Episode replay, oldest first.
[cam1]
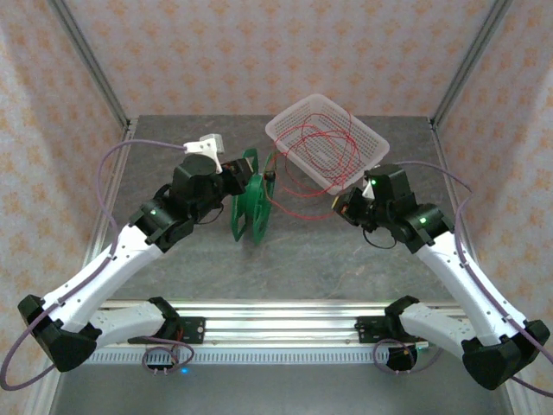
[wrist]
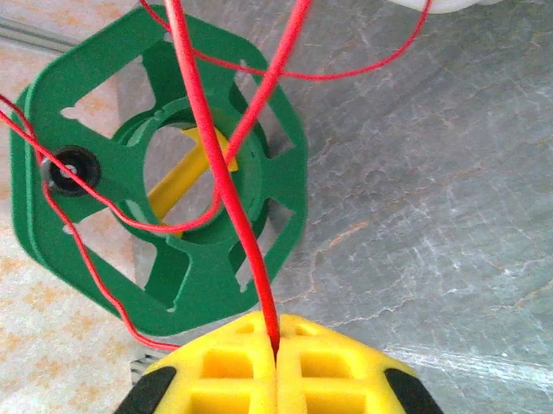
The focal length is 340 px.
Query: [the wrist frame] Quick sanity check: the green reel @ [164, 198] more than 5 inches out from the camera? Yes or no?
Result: Yes.
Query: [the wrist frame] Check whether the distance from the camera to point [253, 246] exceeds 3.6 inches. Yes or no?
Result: No.
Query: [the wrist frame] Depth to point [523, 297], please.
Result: 9.7 inches.
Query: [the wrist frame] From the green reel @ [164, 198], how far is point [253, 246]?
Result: 10.4 inches.
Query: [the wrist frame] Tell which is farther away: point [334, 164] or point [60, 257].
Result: Point [334, 164].
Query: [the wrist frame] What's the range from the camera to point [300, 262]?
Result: 15.6 inches.
